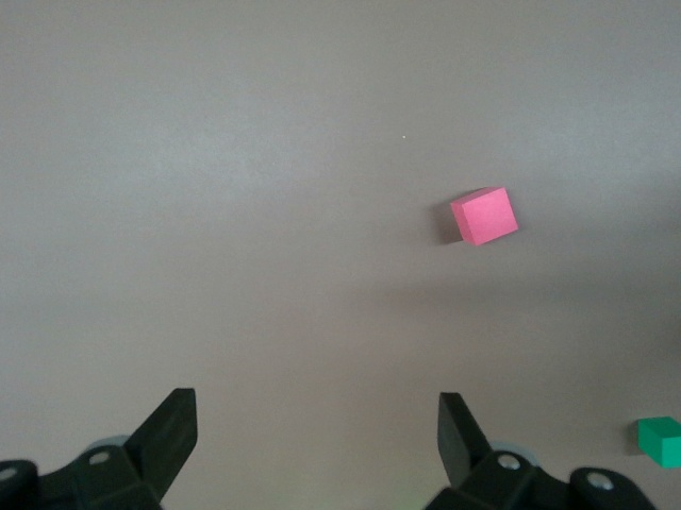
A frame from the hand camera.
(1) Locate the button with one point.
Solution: I don't see any button in this image.
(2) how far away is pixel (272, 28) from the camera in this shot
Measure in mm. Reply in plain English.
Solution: Estimated at 552 mm.
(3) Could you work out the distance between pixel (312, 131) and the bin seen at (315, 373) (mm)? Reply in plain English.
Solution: I don't see any bin in this image.
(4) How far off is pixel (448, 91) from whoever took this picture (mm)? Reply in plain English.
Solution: The depth is 564 mm.
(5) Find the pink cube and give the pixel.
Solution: (484, 216)
